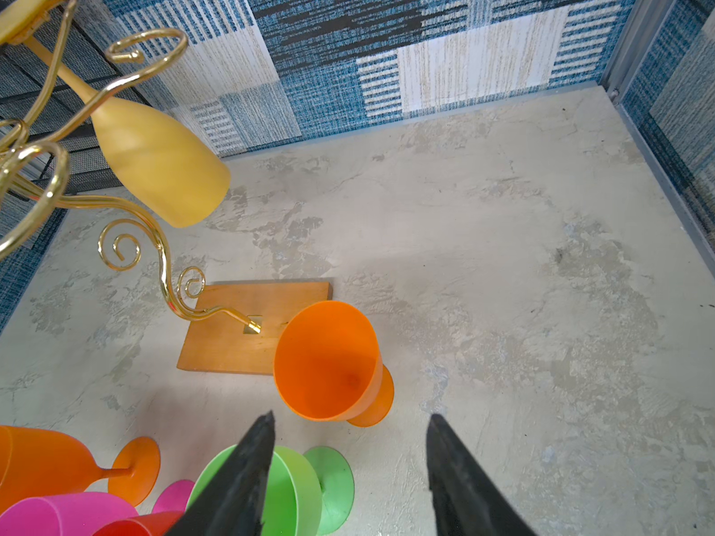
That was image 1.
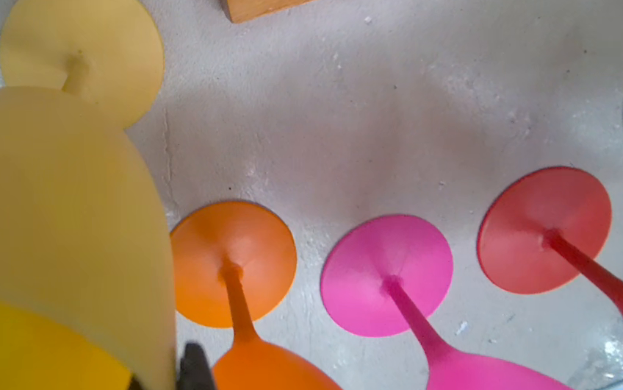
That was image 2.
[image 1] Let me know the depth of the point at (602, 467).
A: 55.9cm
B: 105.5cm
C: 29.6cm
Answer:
C
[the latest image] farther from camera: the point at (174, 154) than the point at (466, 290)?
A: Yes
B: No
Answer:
B
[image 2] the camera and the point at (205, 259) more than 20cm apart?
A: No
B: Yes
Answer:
B
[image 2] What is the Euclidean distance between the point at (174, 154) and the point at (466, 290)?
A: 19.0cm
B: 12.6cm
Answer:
A
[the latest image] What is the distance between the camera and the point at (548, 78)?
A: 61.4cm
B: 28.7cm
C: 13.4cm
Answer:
B
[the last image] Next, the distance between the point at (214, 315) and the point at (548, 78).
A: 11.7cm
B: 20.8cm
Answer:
B
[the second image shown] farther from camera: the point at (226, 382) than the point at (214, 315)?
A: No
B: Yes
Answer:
A
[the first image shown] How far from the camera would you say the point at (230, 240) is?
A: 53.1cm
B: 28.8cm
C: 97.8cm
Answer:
A
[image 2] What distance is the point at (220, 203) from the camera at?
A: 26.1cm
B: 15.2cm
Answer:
A
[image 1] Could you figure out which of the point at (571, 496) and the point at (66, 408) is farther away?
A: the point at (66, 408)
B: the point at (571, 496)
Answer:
A
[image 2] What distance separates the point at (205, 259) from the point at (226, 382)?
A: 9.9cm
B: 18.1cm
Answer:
A
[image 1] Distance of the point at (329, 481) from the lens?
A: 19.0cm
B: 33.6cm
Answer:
B
